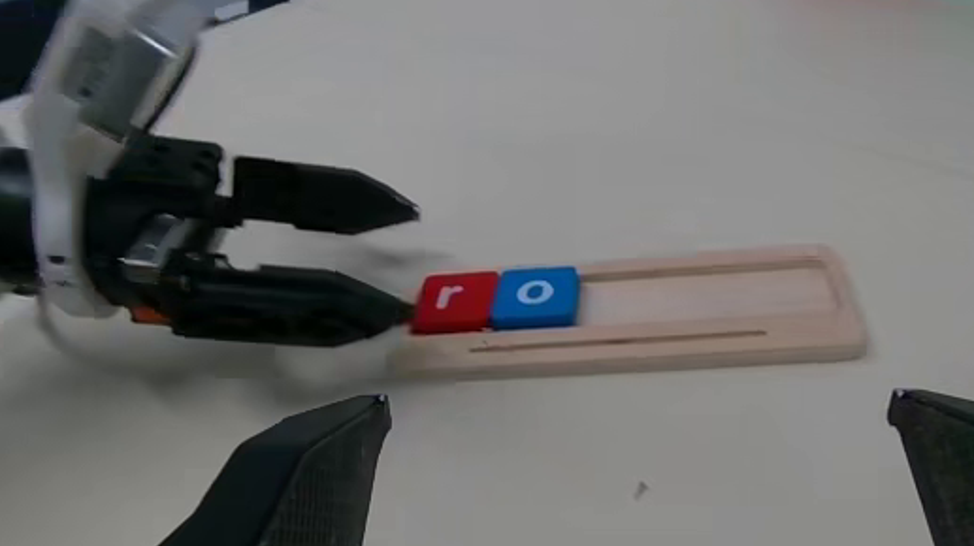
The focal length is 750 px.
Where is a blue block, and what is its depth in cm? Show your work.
Pixel: (535, 296)
Opposite edges: (494, 298), (579, 298)
Apparent size = 579 - 494 = 85 px
Real size ≈ 3.2 cm
Distance from the camera = focal length · real size / apparent size = 750 · 3.2 / 85 = 28.2 cm
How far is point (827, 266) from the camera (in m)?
0.268
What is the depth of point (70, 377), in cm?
28.6
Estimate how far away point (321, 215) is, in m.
0.295
